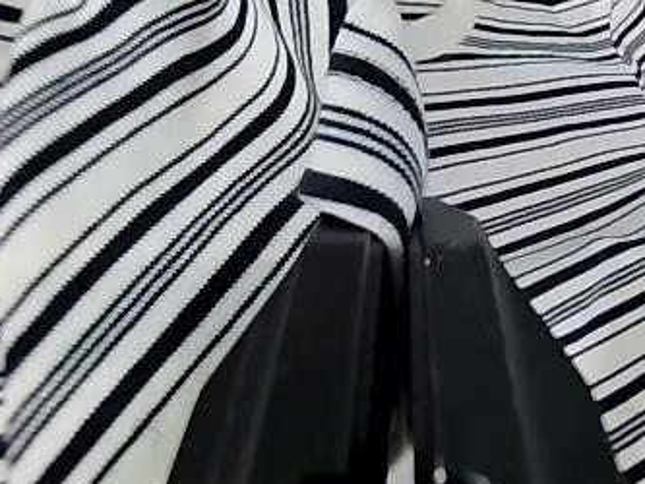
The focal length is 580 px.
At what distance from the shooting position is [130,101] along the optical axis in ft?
0.46

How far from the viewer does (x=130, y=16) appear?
147mm

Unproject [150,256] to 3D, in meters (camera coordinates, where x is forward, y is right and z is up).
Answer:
(0.125, -0.034, -0.002)

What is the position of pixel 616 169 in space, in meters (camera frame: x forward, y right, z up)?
(0.218, 0.117, 0.028)

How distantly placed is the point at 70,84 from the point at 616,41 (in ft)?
0.79

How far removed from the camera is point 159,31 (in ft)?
0.48

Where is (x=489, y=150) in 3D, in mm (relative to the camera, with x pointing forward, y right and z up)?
(196, 58, 32)

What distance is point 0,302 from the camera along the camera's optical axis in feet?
0.40

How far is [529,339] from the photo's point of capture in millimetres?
61

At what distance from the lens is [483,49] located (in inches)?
8.68

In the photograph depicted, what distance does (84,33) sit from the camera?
144 mm

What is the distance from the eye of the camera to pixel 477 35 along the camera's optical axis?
222 mm

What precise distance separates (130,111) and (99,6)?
30mm

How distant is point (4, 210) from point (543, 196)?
0.15 metres

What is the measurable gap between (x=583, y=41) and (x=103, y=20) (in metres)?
0.21

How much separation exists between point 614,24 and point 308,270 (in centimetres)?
26.6

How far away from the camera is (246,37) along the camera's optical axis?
0.15 metres
